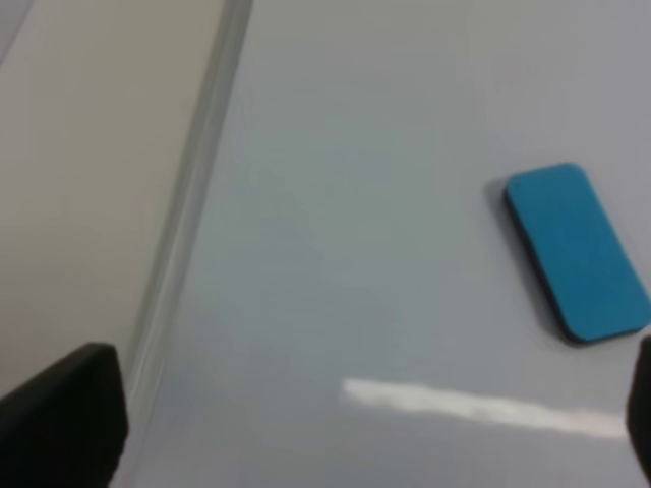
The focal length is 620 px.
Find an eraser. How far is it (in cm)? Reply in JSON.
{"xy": [577, 251], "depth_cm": 37.2}
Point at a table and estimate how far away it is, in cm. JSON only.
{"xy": [92, 153], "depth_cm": 45.9}
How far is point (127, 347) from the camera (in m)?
0.378
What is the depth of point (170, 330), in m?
0.384
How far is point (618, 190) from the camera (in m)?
0.405
